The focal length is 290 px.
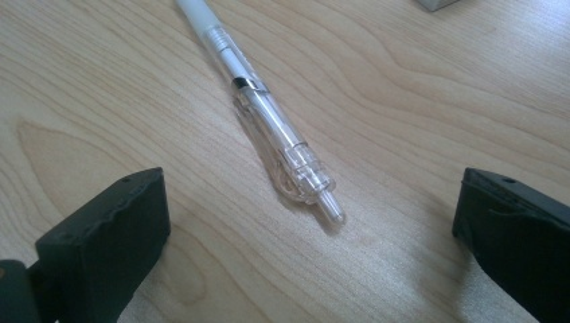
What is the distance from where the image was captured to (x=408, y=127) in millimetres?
114

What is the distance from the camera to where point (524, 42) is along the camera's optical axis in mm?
135

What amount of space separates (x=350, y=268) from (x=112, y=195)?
0.070 m

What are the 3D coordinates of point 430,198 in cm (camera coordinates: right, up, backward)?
(5.1, -1.3, -10.1)

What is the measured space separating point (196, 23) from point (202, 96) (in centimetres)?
3.8

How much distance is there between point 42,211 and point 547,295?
0.145m

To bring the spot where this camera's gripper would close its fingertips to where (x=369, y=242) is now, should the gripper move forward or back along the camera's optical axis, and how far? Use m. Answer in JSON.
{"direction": "back", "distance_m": 0.018}

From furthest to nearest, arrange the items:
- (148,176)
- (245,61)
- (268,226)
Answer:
(245,61), (268,226), (148,176)

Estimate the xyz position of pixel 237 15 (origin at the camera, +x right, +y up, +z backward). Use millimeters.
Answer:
(-23, 73, -145)

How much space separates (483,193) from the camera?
7.3cm

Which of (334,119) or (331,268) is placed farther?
(334,119)

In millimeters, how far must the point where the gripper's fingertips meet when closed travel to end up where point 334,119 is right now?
28

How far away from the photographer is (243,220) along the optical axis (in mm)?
98

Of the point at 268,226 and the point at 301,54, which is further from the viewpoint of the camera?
the point at 301,54

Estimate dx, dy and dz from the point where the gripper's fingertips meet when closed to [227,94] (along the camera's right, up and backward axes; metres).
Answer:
(-0.032, 0.036, -0.010)

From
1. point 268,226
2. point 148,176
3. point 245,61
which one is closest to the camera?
point 148,176

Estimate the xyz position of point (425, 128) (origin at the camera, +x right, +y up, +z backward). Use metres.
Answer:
(0.056, 0.013, -0.114)

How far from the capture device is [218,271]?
0.091 m

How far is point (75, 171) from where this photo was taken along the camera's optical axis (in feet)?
0.351

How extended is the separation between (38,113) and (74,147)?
26mm

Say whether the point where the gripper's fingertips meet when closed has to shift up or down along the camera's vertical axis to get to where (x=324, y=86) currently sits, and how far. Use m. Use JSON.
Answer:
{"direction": "up", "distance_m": 0.040}

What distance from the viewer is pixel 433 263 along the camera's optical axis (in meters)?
0.092

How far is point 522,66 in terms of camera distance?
12.8cm

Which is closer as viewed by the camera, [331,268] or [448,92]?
[331,268]

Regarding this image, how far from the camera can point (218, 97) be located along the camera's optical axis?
0.398 feet

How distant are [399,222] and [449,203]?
2.0 cm

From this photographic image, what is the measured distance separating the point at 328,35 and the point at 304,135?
5.7 centimetres
